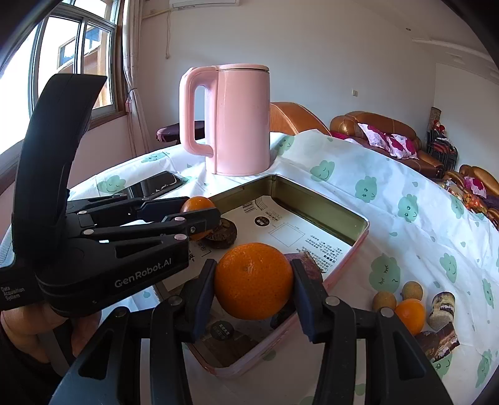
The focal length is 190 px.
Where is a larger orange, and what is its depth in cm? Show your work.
Position in the image: (253, 276)
Edges: (214, 279), (293, 283)
Size in pixels = sqrt((293 - 214)**2 + (283 - 279)**2) = 79 px
Real size ~ 4.2 cm
Distance from the camera = focal length * real size / size in pixels = 190 * 4.2 / 79 = 10.1 cm
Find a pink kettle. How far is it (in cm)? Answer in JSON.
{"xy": [236, 148], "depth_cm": 33.3}
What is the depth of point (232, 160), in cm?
34.3
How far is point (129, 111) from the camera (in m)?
1.433
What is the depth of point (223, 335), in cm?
12.7
